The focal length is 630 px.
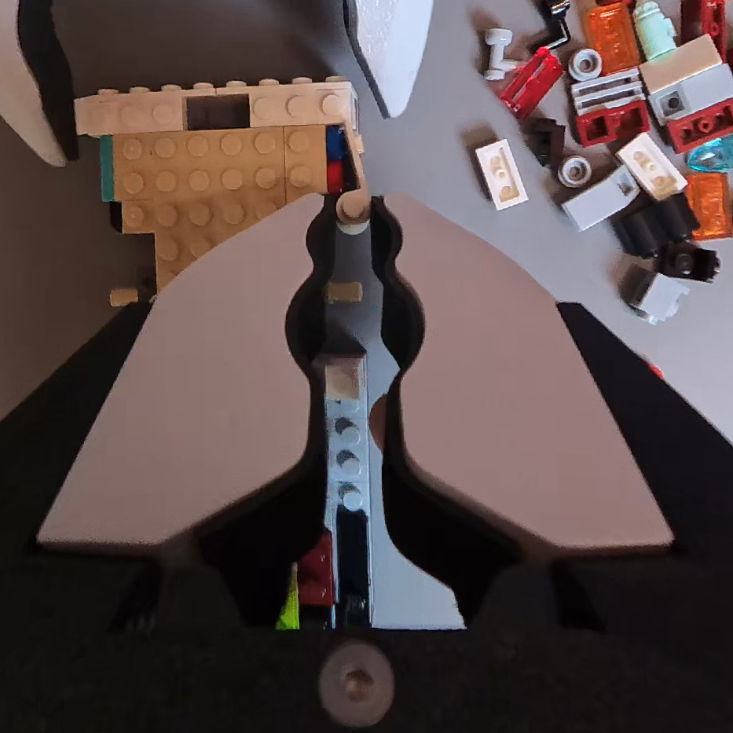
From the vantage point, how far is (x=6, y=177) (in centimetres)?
16.7

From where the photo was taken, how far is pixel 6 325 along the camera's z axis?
17.7cm

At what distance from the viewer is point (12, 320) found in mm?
177

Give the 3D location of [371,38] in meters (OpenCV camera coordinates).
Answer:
(0.001, -0.065, 0.114)

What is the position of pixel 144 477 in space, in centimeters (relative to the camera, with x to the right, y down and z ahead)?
(-2.5, 1.1, 7.3)

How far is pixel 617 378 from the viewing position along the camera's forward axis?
8.5 cm

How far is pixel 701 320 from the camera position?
159 mm

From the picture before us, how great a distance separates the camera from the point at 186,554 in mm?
68

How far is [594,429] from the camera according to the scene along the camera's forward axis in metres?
0.079

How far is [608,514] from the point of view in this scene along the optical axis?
7.1 centimetres

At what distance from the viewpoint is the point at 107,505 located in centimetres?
7.1

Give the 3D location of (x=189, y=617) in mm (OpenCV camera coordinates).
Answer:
(-16, 21, 62)
